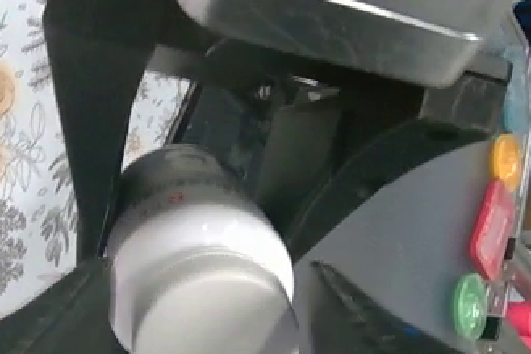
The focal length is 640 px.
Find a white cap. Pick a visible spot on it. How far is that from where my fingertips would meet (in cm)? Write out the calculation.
Where the fingertips would meet: at (209, 275), depth ≈ 14.9 cm
White cap: at (215, 341), depth ≈ 14.3 cm
Forward = object depth − fingertip depth = 14.3 − 14.9 = -0.6 cm
Right of the fingertips ≈ 0.1 cm
Down from the fingertips ≈ 1.4 cm
Distance = √(forward² + right² + down²) = √((-0.6)² + 0.1² + 1.4²) = 1.5 cm
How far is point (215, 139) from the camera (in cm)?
45.1
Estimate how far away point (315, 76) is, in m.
0.168
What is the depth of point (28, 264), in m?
0.345
